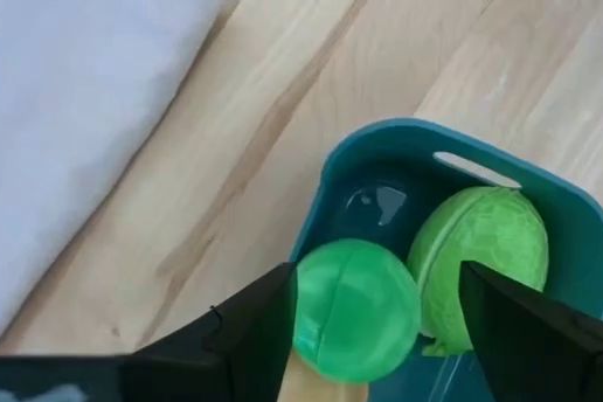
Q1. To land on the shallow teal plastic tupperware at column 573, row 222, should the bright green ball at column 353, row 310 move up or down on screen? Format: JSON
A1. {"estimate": "up"}

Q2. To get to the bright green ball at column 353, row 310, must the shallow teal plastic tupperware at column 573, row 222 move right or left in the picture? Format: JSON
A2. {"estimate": "left"}

